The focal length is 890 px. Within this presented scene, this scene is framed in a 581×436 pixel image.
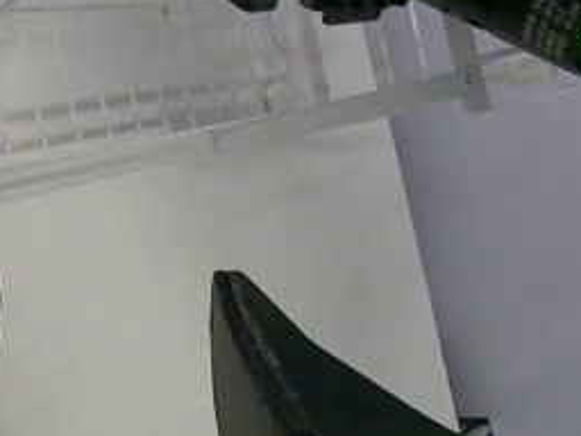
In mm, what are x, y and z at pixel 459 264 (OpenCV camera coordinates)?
(165, 46, 936)

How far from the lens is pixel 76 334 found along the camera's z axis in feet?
1.789

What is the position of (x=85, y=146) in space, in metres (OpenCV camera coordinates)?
(-0.135, -0.047, 0.573)

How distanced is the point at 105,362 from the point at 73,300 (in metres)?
0.046

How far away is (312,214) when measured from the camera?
2.538ft

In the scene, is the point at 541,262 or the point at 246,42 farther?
the point at 541,262

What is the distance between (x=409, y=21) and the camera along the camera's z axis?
0.904 m

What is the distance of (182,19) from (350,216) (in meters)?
0.250

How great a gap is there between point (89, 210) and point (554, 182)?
1.567 feet

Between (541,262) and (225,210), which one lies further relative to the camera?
(541,262)

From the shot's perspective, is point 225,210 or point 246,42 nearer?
point 225,210

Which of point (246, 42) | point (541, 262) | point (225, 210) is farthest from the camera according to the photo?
point (541, 262)

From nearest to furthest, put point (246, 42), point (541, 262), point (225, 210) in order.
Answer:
point (225, 210)
point (246, 42)
point (541, 262)

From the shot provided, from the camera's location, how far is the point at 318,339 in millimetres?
753

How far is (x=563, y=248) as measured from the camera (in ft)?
2.881

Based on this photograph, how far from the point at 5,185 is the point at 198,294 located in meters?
0.180

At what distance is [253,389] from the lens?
102 mm

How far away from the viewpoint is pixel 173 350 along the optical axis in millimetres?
614

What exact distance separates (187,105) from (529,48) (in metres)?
0.341

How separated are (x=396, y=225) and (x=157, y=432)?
0.373 meters

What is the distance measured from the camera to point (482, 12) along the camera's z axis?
14.15 inches

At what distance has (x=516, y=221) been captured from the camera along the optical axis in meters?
0.896

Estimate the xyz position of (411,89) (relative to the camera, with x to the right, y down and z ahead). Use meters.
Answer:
(0.065, -0.071, 0.506)
